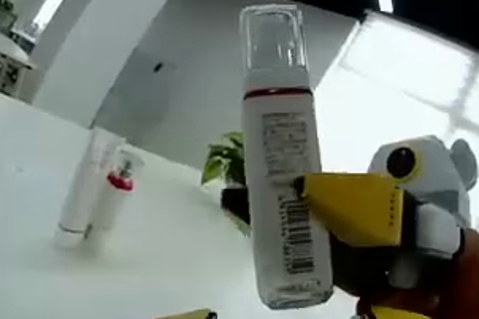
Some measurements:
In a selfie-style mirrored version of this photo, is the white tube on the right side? yes
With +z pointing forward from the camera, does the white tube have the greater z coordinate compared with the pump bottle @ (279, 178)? yes
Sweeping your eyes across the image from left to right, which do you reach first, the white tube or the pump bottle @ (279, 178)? the white tube
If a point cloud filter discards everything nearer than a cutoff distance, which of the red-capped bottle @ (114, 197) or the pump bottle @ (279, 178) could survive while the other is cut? the red-capped bottle
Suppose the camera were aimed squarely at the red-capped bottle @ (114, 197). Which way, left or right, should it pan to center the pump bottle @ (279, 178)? right
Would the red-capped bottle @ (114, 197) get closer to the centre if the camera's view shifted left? yes
